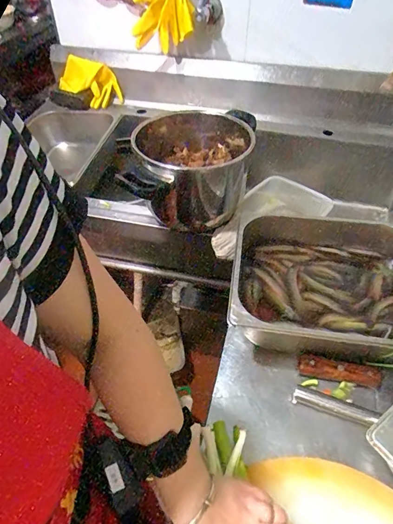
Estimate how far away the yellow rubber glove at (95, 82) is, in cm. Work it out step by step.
Edges: (59, 78), (123, 101)
Real size ≈ 22.0 cm
Size in the image = √((123 - 59)² + (101 - 78)²) = 68 px
Focal length ≈ 370 px
Distance from the camera = focal length · real size / size in the image = 370 · 22.0 / 68 = 119.7 cm
